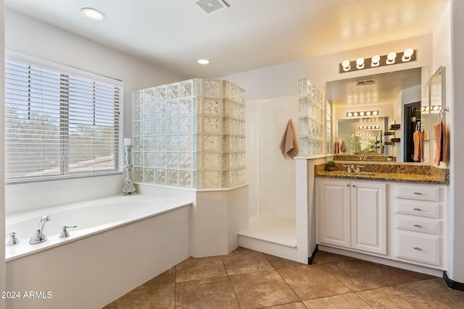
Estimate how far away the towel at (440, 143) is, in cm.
198.7
